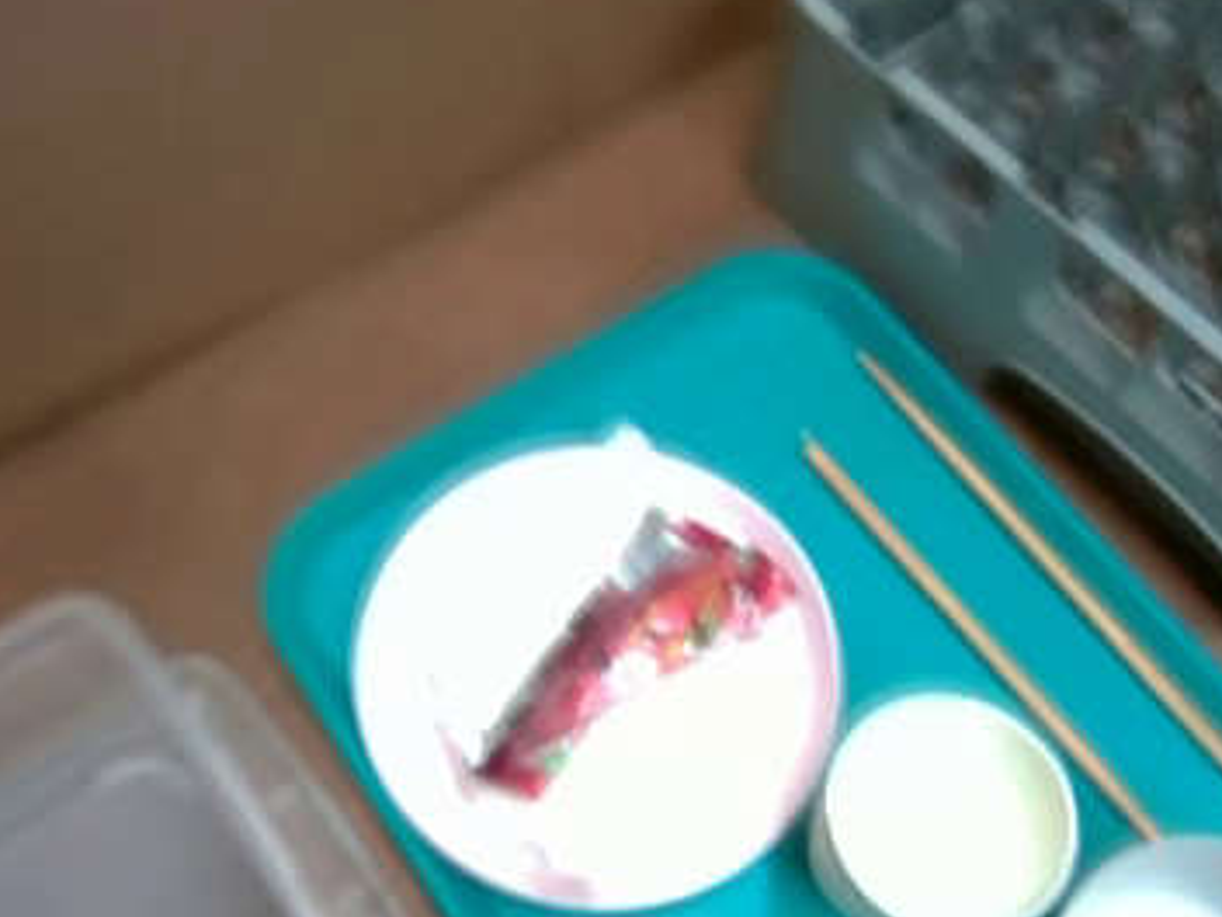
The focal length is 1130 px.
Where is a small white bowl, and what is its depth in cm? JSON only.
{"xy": [946, 835], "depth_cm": 35.1}
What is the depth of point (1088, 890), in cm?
38.3
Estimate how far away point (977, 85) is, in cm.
54.7
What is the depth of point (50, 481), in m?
0.49
